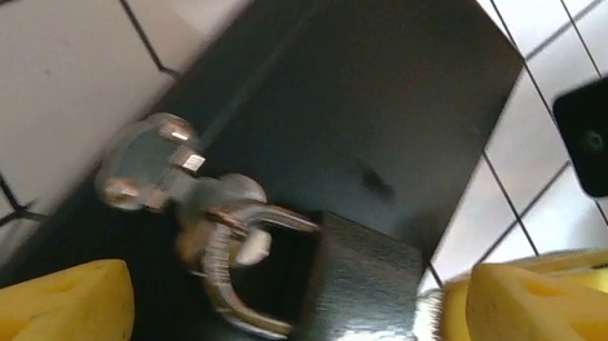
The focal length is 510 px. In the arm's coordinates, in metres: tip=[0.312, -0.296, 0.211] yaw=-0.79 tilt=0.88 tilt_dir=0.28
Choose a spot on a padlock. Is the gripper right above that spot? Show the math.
Padlock: at (362, 302)
Going straight down, the gripper lands at: (241, 279)
Error right in the image ≈ 0.027 m
Error up in the image ≈ -0.006 m
Image right, in the arm's axes = (cos(yaw), sin(yaw)) = (cos(-0.79), sin(-0.79)) = (0.704, -0.710)
Image up, in the arm's axes = (-sin(yaw), cos(yaw)) = (0.710, 0.704)
Move = error right * image right + error up * image up = 0.027 * (0.704, -0.710) + (-0.006) * (0.710, 0.704) = (0.015, -0.023) m
Goal = tip + move = (0.312, -0.296) + (0.015, -0.023) = (0.327, -0.319) m
Distance to move = sqrt(0.015^2 + (-0.023)^2) = 0.027 m
Lined up (within 0.02 m)? 0.027 >= 0.02, so no
